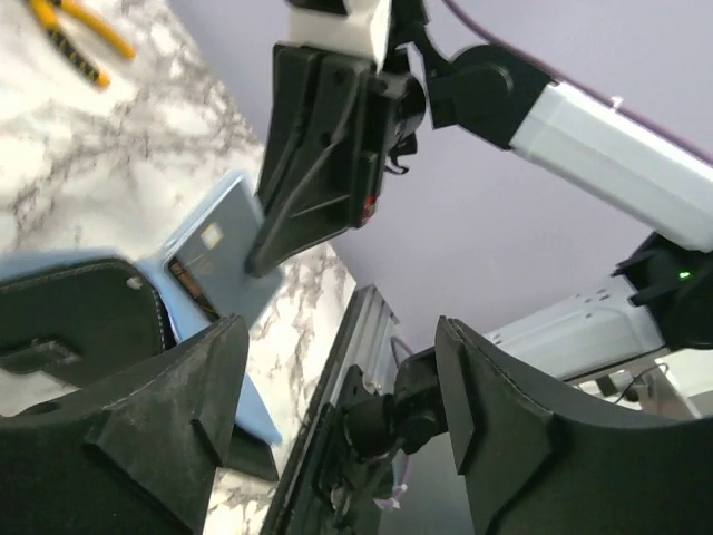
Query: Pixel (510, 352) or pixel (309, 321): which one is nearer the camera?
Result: pixel (510, 352)
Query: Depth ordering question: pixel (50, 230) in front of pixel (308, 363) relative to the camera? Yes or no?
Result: yes
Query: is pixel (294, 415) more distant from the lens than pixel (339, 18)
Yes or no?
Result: yes
